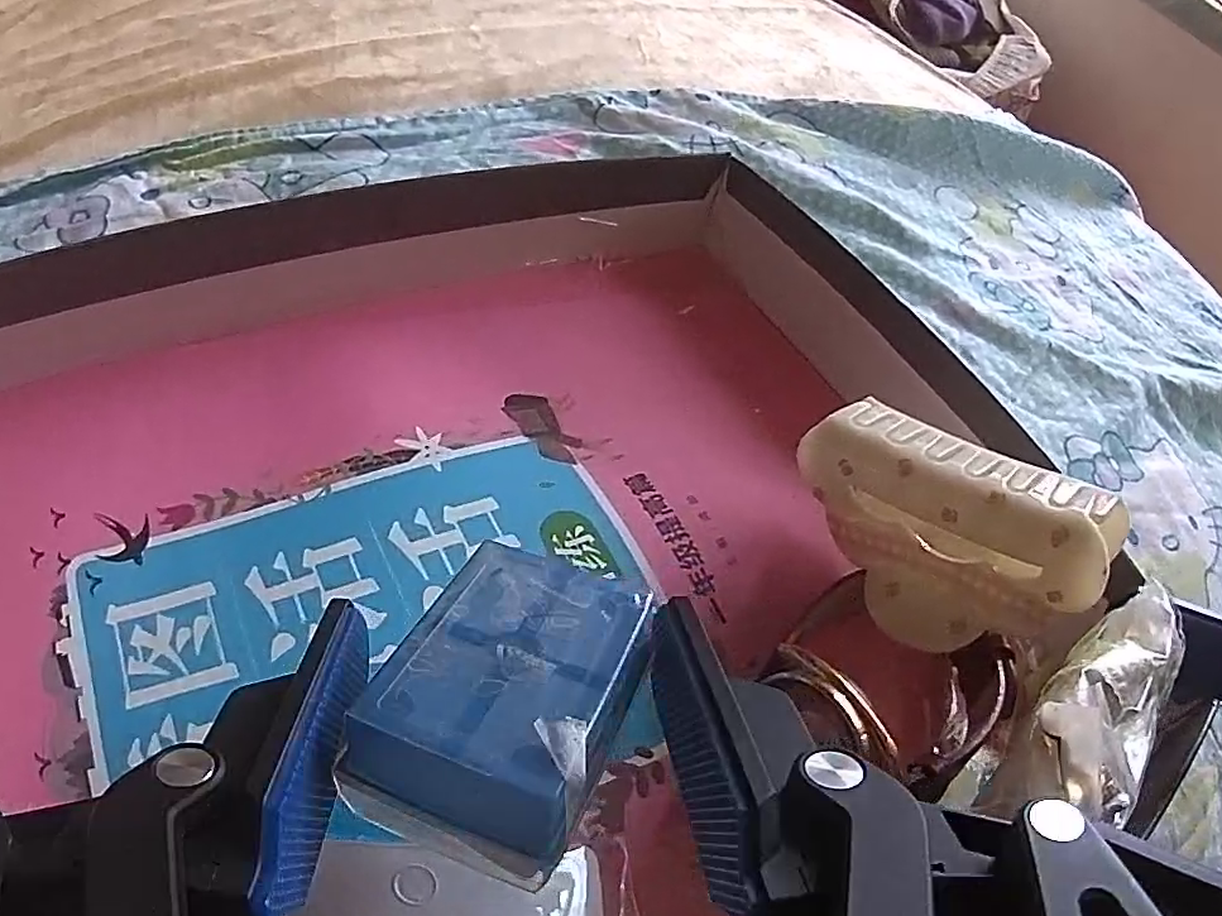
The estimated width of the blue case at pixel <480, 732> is 3.0 cm.
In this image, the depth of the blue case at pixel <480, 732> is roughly 8.8 cm.
